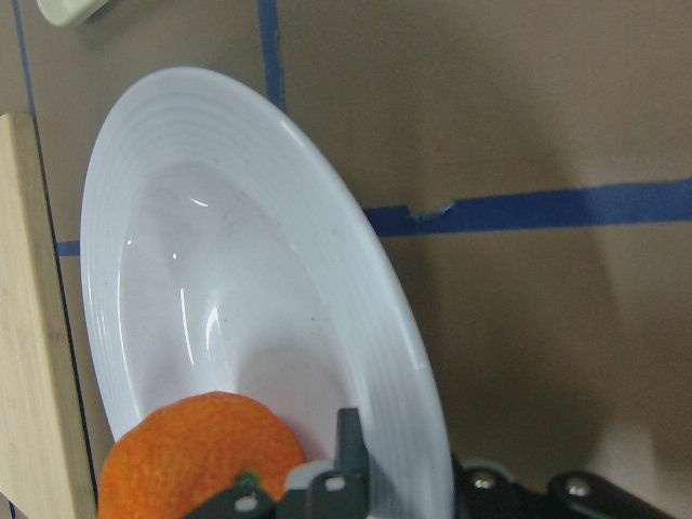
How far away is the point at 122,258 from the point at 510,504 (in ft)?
0.583

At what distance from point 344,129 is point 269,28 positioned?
0.175 ft

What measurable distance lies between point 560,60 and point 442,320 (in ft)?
0.255

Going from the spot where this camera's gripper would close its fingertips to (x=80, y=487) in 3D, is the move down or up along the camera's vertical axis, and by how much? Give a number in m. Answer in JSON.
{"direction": "down", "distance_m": 0.107}

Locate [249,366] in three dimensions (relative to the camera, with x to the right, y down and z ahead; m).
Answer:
(-0.041, 0.044, 0.207)

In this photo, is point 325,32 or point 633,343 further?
point 325,32

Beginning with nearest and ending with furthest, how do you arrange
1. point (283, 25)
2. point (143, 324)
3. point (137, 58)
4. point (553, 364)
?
point (553, 364) < point (283, 25) < point (143, 324) < point (137, 58)

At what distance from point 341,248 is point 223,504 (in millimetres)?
62

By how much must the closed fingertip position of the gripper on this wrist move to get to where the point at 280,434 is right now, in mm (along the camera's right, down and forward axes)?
(-36, 4, 17)

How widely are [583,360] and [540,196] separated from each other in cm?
4.4

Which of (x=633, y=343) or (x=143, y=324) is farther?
(x=143, y=324)

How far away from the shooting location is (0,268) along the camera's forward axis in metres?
0.383

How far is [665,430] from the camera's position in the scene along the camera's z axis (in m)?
0.122

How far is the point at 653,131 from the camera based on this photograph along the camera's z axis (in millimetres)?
115

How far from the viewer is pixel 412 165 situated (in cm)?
15.4

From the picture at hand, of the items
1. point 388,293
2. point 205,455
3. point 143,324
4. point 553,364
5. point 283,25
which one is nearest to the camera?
point 388,293

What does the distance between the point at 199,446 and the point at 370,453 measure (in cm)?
6.6

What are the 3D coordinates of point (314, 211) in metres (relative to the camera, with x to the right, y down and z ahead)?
(-0.008, -0.012, 0.125)

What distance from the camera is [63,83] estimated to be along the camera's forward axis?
11.95 inches

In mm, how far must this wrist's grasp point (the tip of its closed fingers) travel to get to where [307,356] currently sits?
41

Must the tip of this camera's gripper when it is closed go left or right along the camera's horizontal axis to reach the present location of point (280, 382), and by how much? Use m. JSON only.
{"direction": "left", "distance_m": 0.038}

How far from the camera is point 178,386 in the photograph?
0.230 meters

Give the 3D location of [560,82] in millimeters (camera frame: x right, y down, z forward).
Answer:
(53, -44, 126)

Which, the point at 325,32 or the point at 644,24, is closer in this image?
the point at 644,24

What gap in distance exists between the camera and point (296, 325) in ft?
0.597

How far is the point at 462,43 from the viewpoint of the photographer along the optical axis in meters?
0.141

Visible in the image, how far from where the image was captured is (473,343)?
0.148 metres
